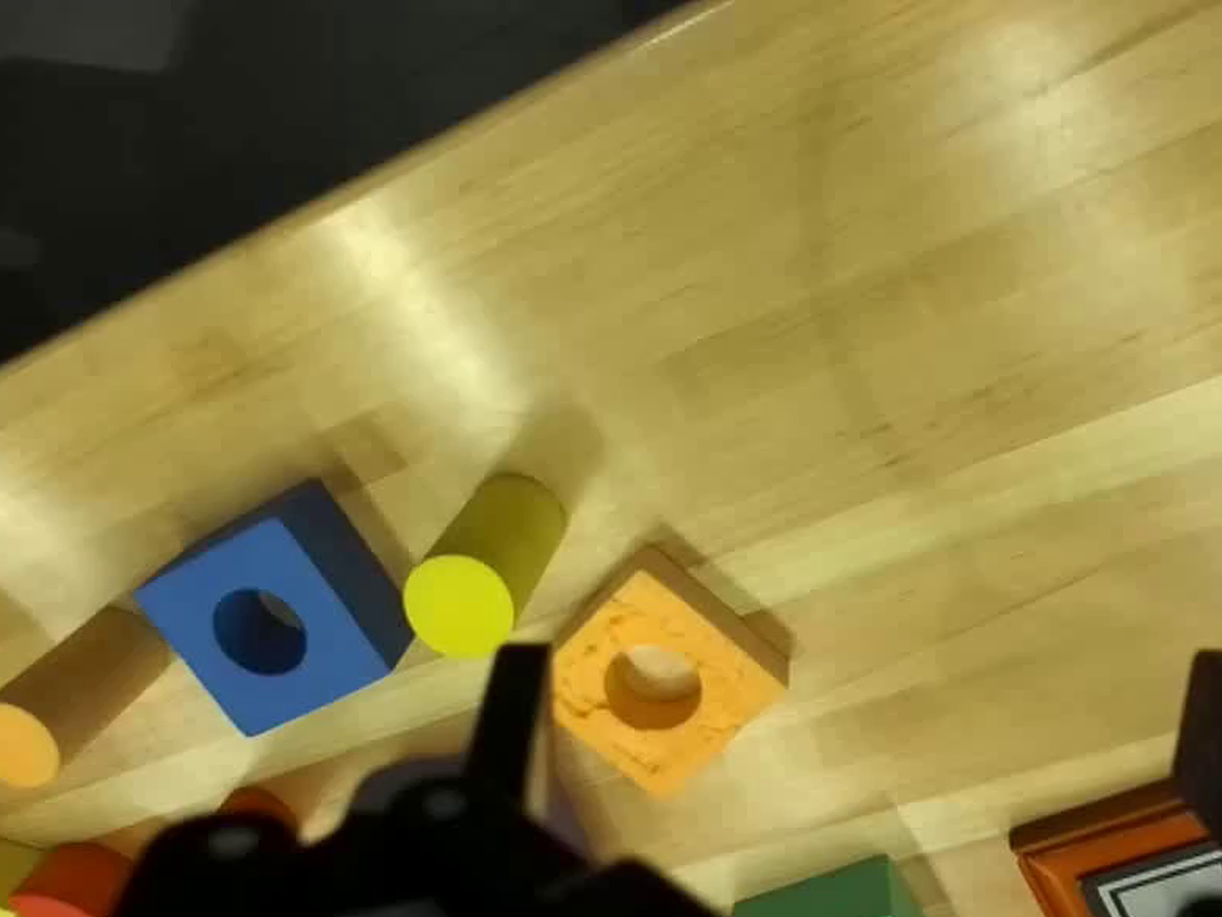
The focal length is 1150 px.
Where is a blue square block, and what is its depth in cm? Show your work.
Location: (279, 652)
Opposite edges: (199, 677), (371, 551)
Apparent span = sqrt((371 - 199)^2 + (677 - 551)^2) = 213 px
Physical span ≈ 8.3 cm
Depth = focal length * physical span / apparent span = 1150 * 8.3 / 213 = 44.8 cm
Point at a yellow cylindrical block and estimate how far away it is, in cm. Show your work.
Location: (467, 590)
Opposite edges: (444, 531), (527, 598)
Apparent span = sqrt((527 - 444)^2 + (598 - 531)^2) = 107 px
Physical span ≈ 3.7 cm
Depth = focal length * physical span / apparent span = 1150 * 3.7 / 107 = 39.8 cm
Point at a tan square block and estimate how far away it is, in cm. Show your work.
Location: (649, 734)
Opposite edges: (600, 752), (723, 605)
Apparent span = sqrt((723 - 600)^2 + (752 - 605)^2) = 192 px
Physical span ≈ 7.8 cm
Depth = focal length * physical span / apparent span = 1150 * 7.8 / 192 = 46.7 cm
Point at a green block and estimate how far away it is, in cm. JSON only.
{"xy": [843, 911], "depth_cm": 46.9}
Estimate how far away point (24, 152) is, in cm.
137.3
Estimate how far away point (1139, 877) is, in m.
0.45
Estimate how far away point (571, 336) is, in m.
0.41
